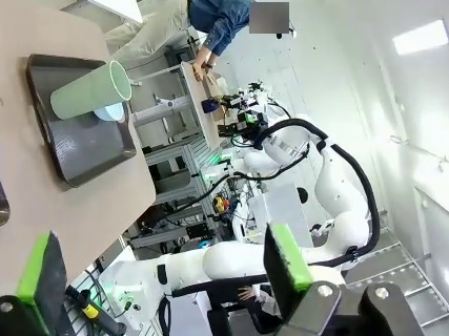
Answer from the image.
Query: What's the minimum gripper opening that fits around the green cup in inches? Reply in plain English.
Result: It measures about 2.8 inches.
Query: distance from camera to the green cup in inches? Reply in plain English.
Result: Its depth is about 28.6 inches.
Query: How much length does the green cup have in inches? Reply in plain English.
Result: Roughly 6.8 inches at its longest.
